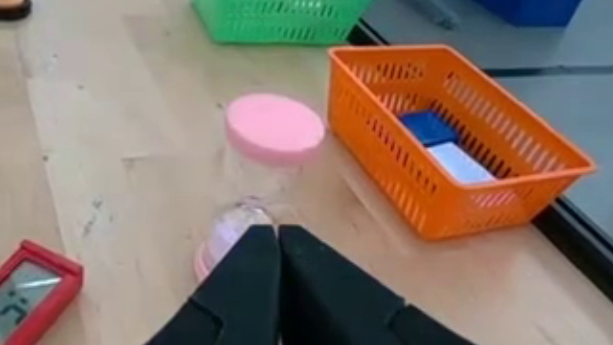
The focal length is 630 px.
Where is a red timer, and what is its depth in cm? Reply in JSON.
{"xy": [0, 322], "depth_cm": 27.1}
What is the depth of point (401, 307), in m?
0.075
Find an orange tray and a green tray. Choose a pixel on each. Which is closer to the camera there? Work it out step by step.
Orange tray: pixel (391, 81), depth: about 46.9 cm
Green tray: pixel (255, 12), depth: about 52.1 cm
Compare the depths: 46.9 < 52.1
Answer: orange tray
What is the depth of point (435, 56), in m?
0.473
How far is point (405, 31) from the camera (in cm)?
250.7
